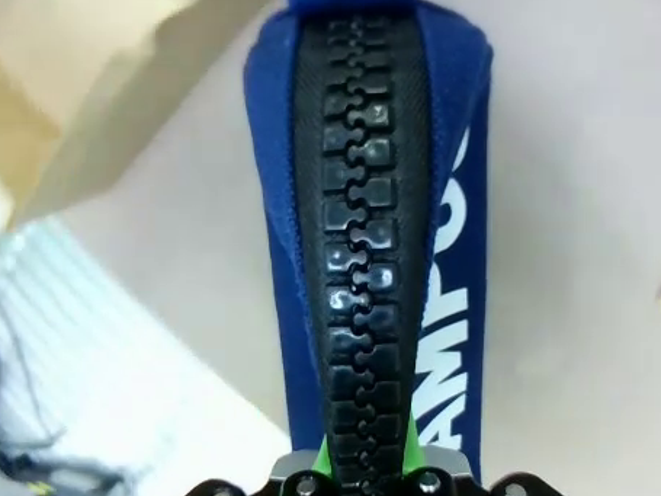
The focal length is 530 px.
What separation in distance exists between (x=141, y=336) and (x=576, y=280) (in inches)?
15.53

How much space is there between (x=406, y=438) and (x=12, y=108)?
27.7 cm

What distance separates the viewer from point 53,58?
0.868 feet

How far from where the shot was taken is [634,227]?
22.9 centimetres

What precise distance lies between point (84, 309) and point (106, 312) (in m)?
0.028

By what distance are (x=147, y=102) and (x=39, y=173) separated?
0.184 ft

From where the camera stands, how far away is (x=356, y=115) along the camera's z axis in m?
0.095

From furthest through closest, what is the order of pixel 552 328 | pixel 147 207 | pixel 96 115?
pixel 147 207, pixel 552 328, pixel 96 115

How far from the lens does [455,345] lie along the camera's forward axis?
0.156 m

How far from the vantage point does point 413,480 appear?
0.102 m

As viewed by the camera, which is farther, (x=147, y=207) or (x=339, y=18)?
(x=147, y=207)

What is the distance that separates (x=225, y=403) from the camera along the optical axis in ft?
1.594

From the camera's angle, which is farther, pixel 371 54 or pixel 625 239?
pixel 625 239

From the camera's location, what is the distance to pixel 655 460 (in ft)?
0.861

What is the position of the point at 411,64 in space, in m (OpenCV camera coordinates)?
(0.015, -0.035, 0.097)

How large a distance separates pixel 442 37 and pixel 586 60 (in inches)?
5.77

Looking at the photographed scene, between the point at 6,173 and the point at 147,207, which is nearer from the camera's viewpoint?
the point at 6,173

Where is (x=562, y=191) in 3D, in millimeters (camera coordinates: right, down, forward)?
(109, -28, 232)

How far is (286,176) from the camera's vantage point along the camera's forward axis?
0.101m

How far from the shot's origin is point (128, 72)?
7.10 inches

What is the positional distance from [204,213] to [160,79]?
3.40 inches

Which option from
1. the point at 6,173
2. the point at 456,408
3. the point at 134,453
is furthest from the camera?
the point at 134,453

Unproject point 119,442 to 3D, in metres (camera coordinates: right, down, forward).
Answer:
(-0.243, 0.218, 0.545)
